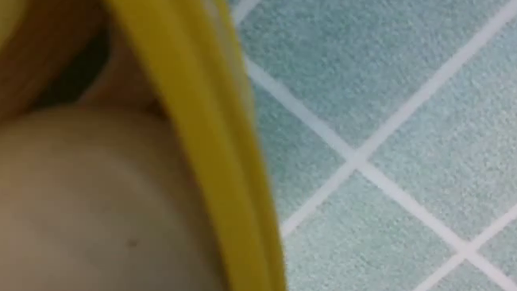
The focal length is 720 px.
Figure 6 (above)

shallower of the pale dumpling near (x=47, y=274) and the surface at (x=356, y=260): the pale dumpling near (x=47, y=274)
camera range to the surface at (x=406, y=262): 16.2 cm
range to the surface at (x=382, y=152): 14.9 cm
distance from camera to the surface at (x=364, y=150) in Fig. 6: 14.8 cm
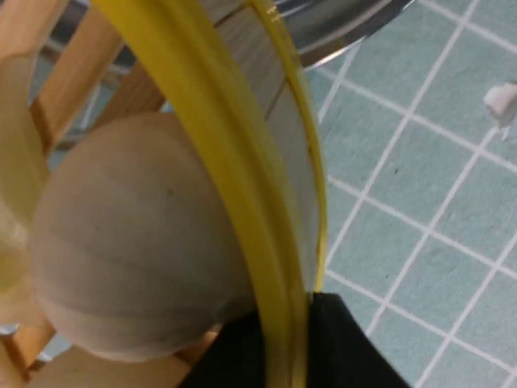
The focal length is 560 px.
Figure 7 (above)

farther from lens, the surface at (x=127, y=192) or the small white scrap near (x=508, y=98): the small white scrap near (x=508, y=98)
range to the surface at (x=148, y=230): 8.9 cm
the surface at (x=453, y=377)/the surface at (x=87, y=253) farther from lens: the surface at (x=453, y=377)
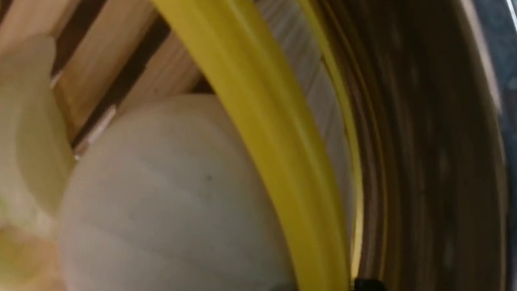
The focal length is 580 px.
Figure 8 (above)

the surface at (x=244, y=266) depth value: 9.5 cm
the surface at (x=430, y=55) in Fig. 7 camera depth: 27.0 cm
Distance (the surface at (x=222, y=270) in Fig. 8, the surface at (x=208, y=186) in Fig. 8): 1.4 cm
